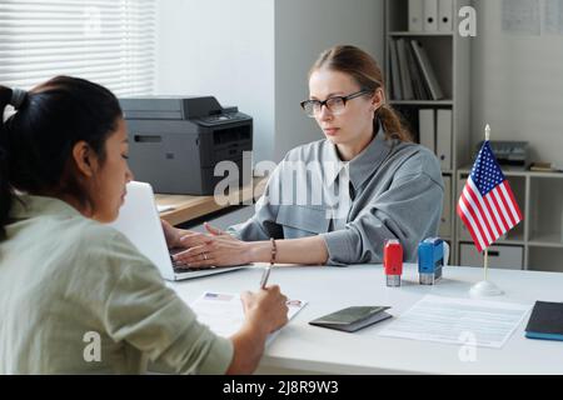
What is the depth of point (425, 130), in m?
4.871
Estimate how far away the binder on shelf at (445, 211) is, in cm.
487.5
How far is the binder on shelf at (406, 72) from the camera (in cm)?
496.5
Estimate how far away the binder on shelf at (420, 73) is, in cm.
495.7
